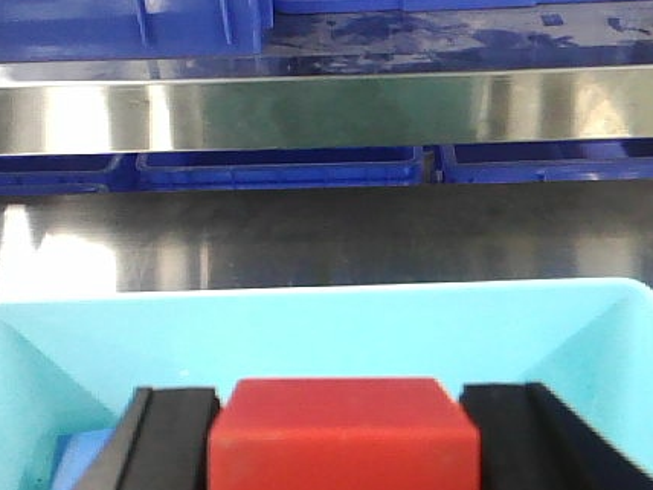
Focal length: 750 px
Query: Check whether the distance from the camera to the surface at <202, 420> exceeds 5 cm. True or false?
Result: True
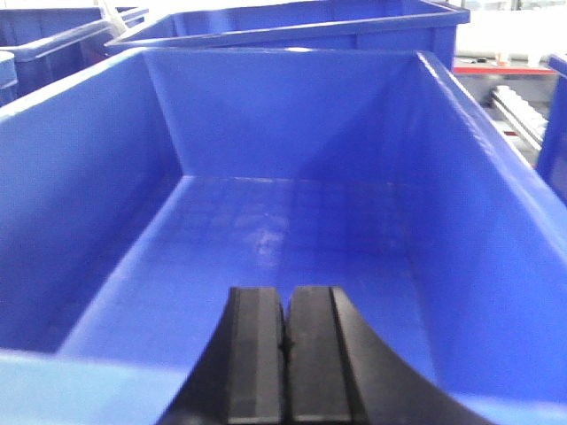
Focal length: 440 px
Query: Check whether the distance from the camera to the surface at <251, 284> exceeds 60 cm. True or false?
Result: False
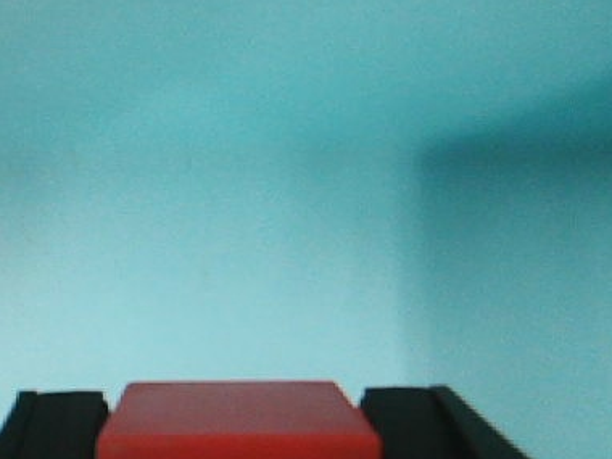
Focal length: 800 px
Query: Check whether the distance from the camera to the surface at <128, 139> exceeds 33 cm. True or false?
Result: False
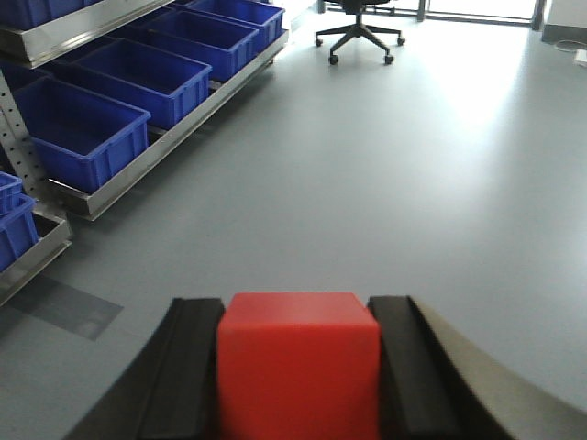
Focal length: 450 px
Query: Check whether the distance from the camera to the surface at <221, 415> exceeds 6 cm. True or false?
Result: True
